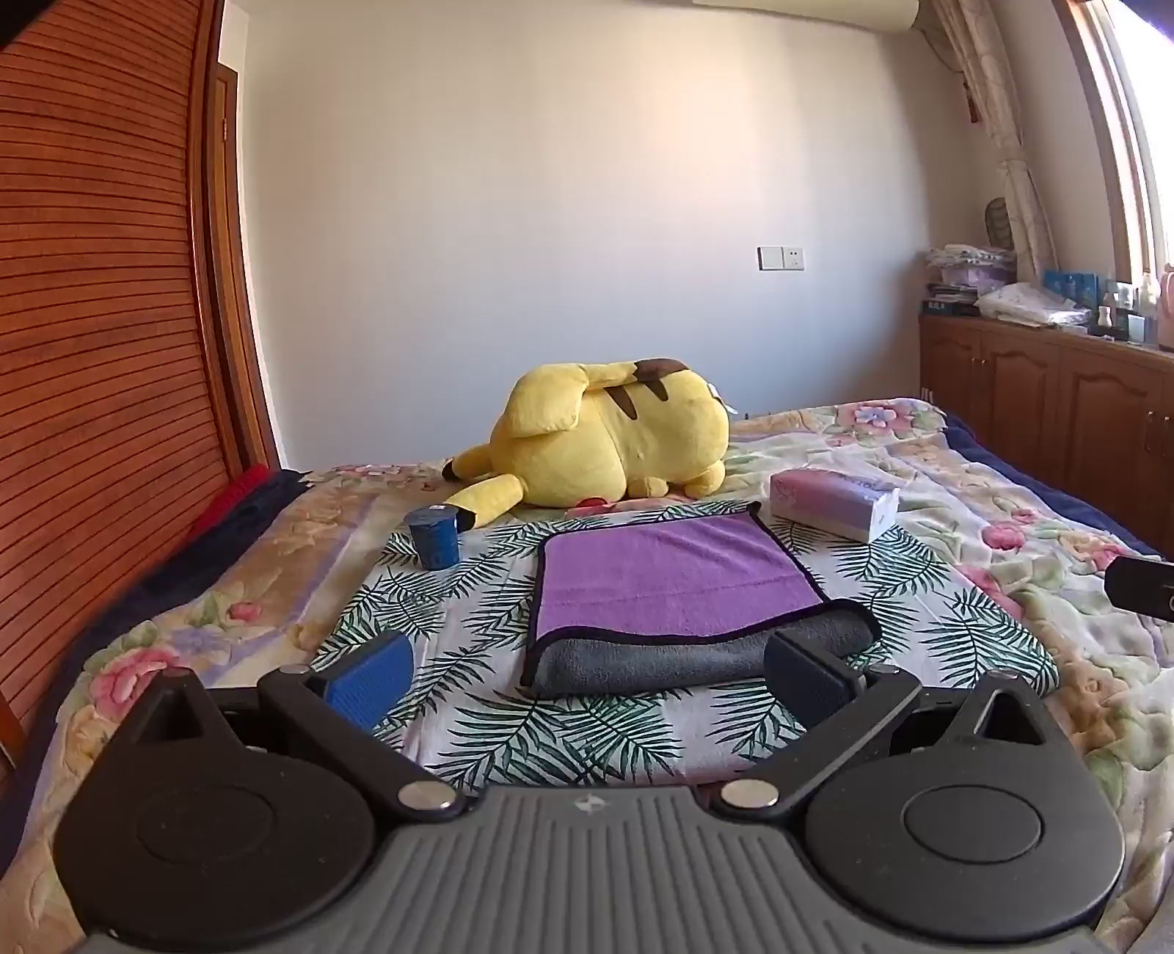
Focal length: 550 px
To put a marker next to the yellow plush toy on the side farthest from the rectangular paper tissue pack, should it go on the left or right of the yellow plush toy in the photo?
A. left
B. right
A.
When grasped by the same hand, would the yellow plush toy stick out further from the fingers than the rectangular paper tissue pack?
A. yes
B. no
A.
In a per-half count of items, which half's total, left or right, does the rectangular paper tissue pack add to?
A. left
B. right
B.
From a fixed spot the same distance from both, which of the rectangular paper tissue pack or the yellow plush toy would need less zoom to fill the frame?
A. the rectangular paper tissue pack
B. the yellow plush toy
B.
